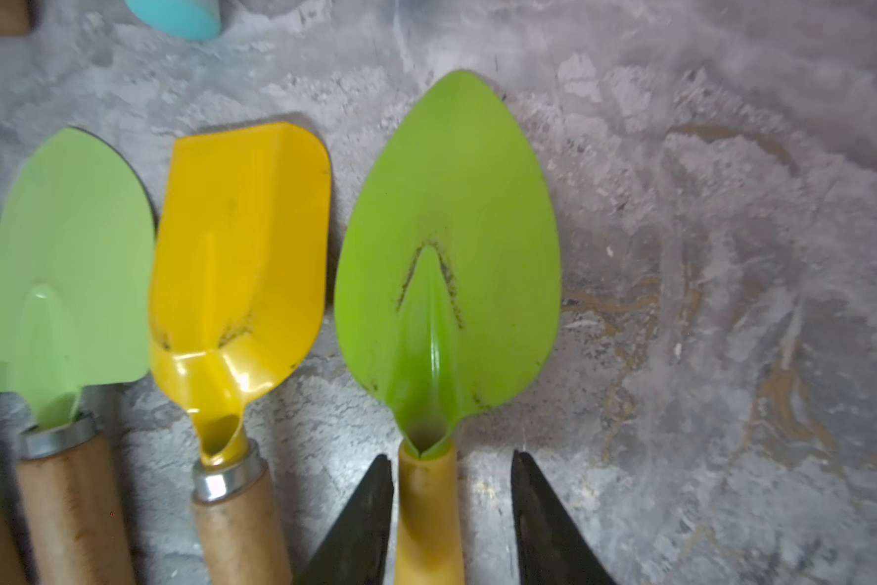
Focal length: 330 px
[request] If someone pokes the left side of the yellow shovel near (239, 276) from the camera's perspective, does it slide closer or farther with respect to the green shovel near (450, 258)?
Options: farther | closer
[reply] closer
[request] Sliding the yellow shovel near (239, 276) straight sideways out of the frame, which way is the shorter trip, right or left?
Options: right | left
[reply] left
